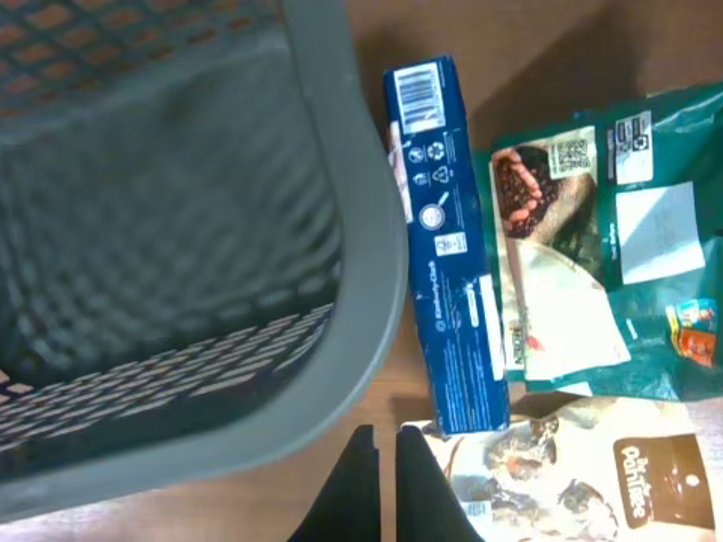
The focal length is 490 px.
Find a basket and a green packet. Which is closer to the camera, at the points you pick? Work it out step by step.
Basket: pixel (161, 249), depth: about 42.2 cm
Green packet: pixel (633, 194), depth: about 30.9 cm
Depths: 30.9 < 42.2
Answer: green packet
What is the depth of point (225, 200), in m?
0.41
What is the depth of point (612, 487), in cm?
37.7
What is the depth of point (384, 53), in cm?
42.2
